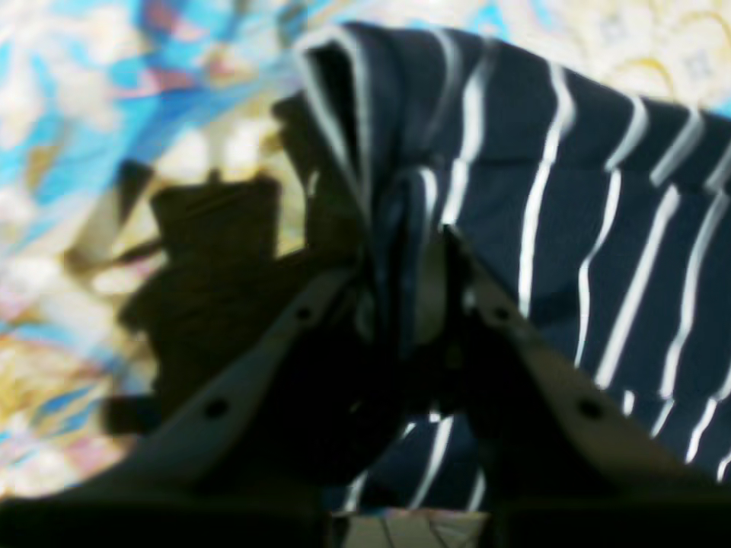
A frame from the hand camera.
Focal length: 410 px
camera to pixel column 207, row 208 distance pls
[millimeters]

approx. 131 mm

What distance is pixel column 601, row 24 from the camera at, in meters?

approx. 0.130 m

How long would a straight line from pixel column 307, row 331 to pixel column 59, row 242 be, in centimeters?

approx. 9.1 cm

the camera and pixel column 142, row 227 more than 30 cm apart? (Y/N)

N

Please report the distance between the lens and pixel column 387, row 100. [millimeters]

approx. 112 mm

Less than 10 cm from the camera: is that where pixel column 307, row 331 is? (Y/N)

Y

